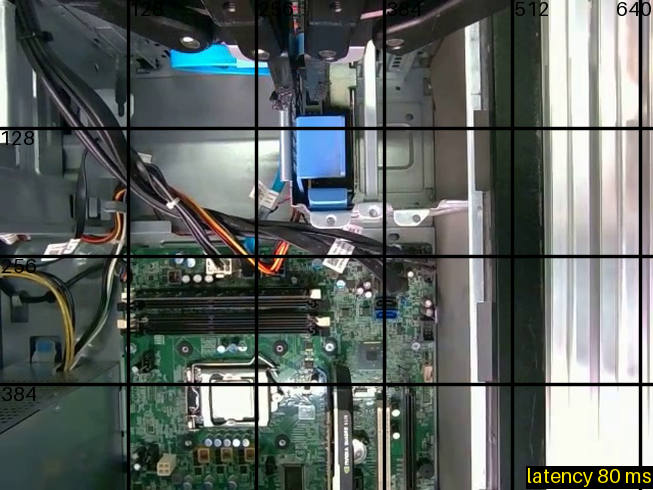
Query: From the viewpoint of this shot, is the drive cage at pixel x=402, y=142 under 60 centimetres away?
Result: yep
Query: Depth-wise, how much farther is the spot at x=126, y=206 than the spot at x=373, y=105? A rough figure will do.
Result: approximately 13 centimetres
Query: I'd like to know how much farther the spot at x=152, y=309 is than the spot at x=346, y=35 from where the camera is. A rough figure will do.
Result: approximately 21 centimetres
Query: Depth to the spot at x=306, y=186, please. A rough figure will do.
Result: approximately 18 centimetres
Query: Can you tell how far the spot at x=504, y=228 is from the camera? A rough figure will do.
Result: approximately 15 centimetres
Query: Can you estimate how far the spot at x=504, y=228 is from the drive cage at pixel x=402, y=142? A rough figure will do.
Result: approximately 19 centimetres
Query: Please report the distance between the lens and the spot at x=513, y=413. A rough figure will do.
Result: approximately 15 centimetres
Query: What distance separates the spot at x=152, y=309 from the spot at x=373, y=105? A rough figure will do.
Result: approximately 24 centimetres
